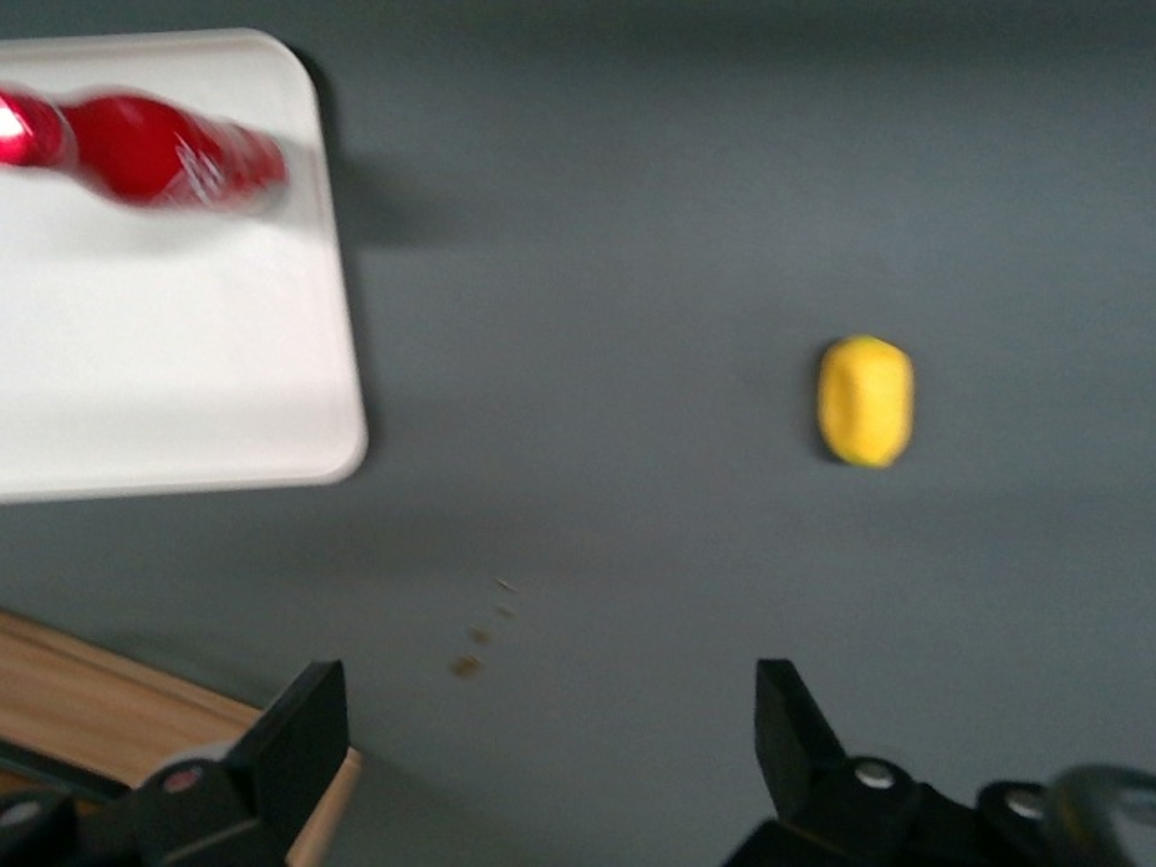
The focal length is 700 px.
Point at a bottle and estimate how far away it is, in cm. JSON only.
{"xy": [141, 152], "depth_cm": 28.8}
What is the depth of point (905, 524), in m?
0.482
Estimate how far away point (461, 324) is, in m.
0.439
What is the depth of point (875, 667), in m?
0.514
